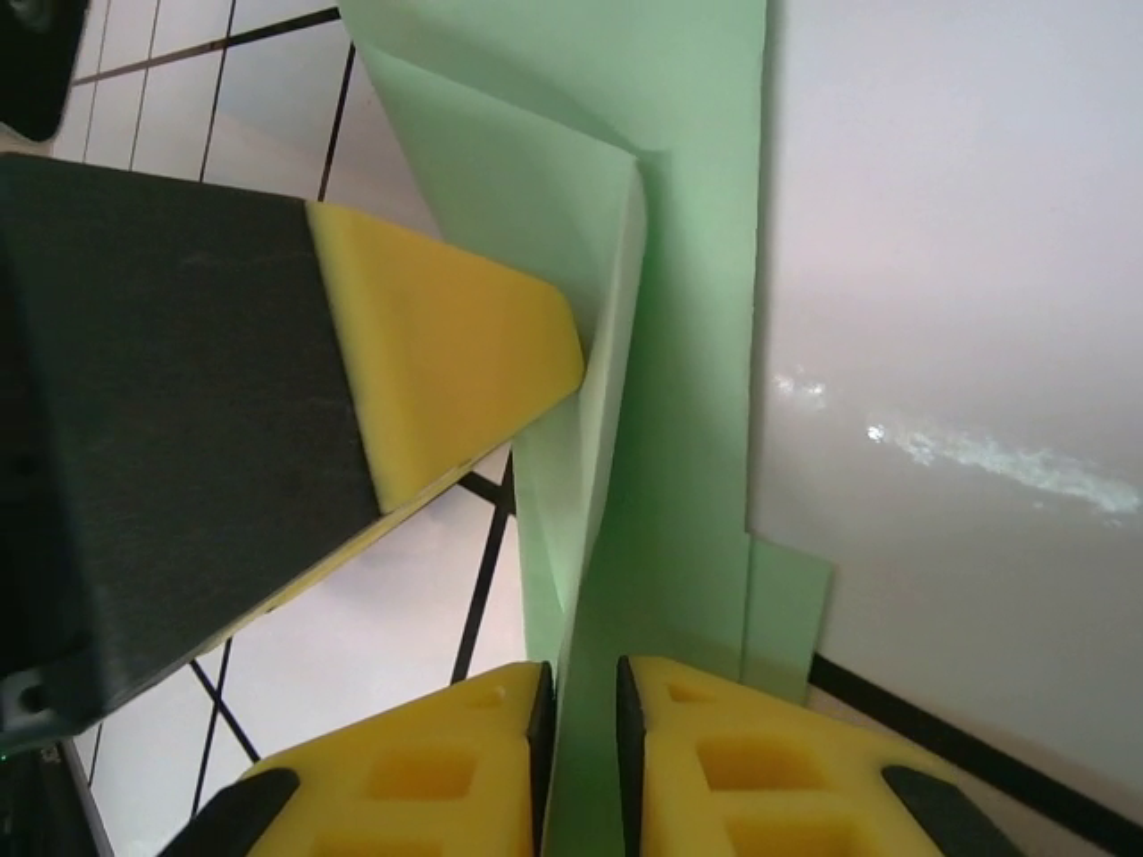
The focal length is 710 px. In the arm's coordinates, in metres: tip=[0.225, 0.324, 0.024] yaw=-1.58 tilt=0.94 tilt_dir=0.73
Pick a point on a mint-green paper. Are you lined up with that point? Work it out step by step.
Mint-green paper: pixel (522, 106)
Where the gripper would land, going straight down: (657, 681)
Error right in the image ≈ -0.022 m
Error up in the image ≈ 0.104 m
Image right, in the arm's axes = (cos(yaw), sin(yaw)) = (cos(-1.58), sin(-1.58)) = (-0.009, -1.000)
Image up, in the arm's axes = (-sin(yaw), cos(yaw)) = (1.000, -0.009)
Move = error right × image right + error up × image up = -0.022 × (-0.009, -1.000) + 0.104 × (1.000, -0.009) = (0.104, 0.021) m
Target = tip + move = (0.225, 0.324) + (0.104, 0.021) = (0.329, 0.345) m
Distance to move = √(0.104² + 0.021²) = 0.106 m
Lined up (within 0.02 m)? 0.106 ≥ 0.02, so no
